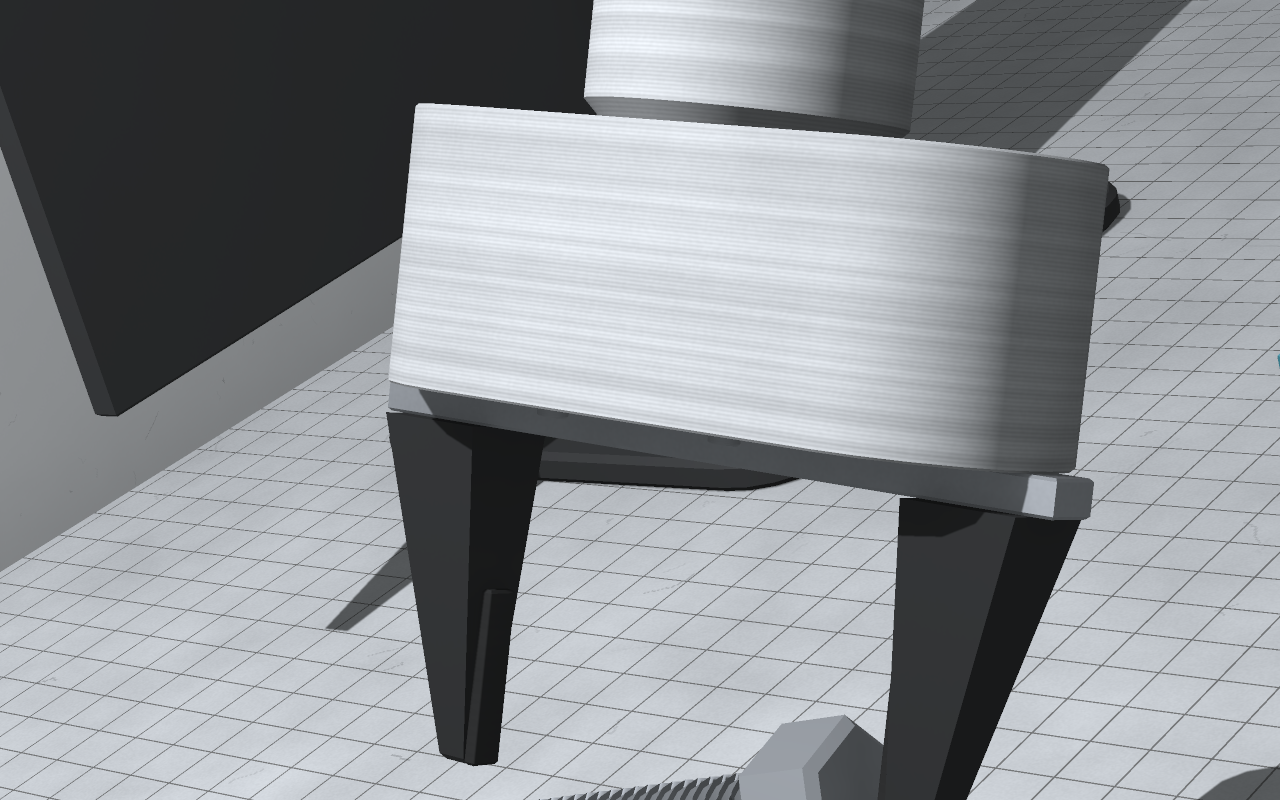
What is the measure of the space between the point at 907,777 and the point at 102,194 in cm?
37.1

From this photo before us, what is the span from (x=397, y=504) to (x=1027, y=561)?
50.7 centimetres

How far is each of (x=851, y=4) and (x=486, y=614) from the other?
0.398ft

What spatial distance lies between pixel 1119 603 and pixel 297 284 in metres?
0.23

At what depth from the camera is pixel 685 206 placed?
0.44 meters

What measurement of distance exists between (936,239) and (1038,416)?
0.03 meters

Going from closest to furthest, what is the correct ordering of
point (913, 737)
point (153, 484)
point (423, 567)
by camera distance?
point (913, 737) < point (423, 567) < point (153, 484)

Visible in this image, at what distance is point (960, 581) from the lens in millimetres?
426

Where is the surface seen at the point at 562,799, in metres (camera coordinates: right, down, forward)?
(-0.013, 0.065, 0.482)

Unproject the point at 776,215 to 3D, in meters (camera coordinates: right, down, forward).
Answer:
(0.020, -0.027, 0.427)

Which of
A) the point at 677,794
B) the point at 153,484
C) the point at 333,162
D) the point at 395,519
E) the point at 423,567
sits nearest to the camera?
the point at 677,794

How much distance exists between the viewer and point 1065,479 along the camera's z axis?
1.386 feet

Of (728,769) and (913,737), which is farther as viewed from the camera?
(728,769)

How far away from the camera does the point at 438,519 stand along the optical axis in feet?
1.62

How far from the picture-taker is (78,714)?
83.4 centimetres

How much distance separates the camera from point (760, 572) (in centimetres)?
80.3

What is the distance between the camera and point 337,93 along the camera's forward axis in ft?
2.66

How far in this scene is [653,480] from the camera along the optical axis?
87.3cm

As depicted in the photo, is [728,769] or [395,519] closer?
[728,769]

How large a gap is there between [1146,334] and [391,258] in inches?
12.13

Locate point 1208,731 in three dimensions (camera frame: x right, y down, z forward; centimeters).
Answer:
(12.7, 7.4, 66.5)

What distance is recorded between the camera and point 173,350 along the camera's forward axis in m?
0.77
